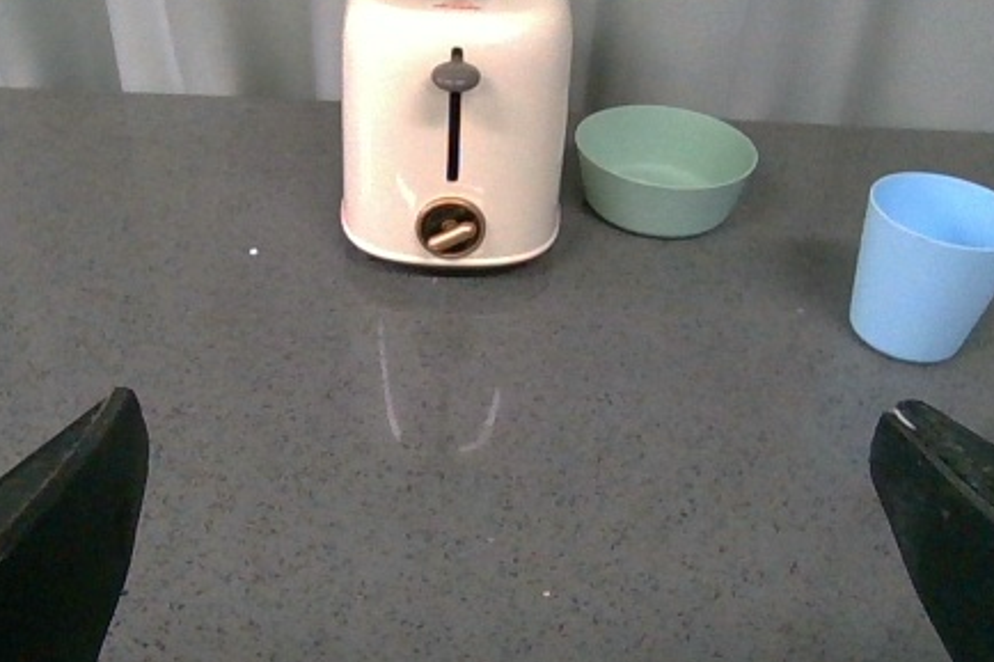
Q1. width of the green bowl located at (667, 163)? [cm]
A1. Maybe 11.5 cm.

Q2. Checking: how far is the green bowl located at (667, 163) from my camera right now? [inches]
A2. Looks like 26.1 in.

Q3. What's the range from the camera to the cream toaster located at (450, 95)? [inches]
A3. About 18.8 in from the camera.

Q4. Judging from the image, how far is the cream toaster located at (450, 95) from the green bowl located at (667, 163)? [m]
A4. I get 0.249 m.

